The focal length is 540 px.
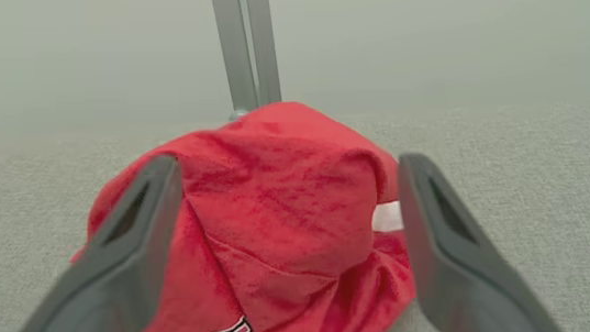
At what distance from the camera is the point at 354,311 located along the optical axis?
0.821ft

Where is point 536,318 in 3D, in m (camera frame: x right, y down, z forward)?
(0.032, 0.020, 0.074)

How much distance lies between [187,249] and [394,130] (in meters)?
0.264

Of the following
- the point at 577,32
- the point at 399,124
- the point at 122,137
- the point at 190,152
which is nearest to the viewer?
the point at 190,152

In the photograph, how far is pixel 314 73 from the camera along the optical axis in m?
0.774

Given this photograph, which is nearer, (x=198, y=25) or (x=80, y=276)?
(x=80, y=276)

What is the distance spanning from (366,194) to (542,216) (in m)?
0.153

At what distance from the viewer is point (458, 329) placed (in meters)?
0.081

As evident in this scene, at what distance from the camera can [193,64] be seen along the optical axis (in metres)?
0.788

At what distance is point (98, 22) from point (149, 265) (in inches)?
30.09

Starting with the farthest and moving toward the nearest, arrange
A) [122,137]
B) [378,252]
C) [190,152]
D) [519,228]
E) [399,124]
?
[122,137], [399,124], [519,228], [378,252], [190,152]

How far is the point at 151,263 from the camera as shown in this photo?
8.9 centimetres

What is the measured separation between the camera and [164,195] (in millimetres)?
99

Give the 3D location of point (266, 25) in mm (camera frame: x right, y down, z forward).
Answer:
(-39, -195, 746)

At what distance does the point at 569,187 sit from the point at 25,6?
0.747 meters

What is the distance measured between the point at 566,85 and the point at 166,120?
0.574 meters

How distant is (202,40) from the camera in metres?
0.766

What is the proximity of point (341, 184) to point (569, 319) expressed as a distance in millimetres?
132

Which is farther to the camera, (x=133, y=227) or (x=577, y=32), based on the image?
(x=577, y=32)

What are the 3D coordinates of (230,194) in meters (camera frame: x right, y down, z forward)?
(-0.027, 0.012, 0.225)

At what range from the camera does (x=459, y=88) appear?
2.486ft

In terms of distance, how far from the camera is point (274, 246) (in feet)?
0.739

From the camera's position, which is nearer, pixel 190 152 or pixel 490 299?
pixel 490 299
